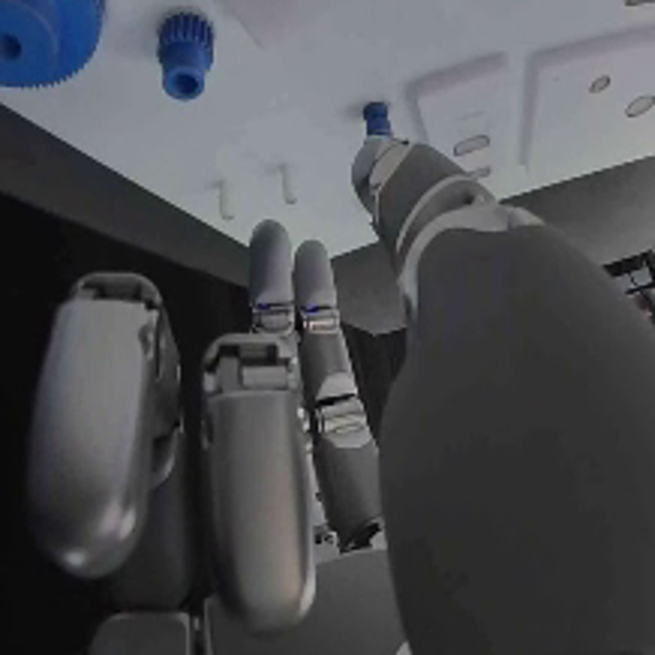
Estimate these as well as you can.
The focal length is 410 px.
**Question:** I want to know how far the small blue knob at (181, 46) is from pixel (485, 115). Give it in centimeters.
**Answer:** 15.9

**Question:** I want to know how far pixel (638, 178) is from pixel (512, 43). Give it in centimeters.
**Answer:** 27.8

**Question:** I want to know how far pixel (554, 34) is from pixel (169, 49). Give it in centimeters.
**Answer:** 17.2

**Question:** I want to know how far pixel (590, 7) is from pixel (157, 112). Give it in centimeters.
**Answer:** 20.7

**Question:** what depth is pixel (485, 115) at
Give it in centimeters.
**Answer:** 20.1

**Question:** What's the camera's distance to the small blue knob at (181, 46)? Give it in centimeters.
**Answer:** 12.9

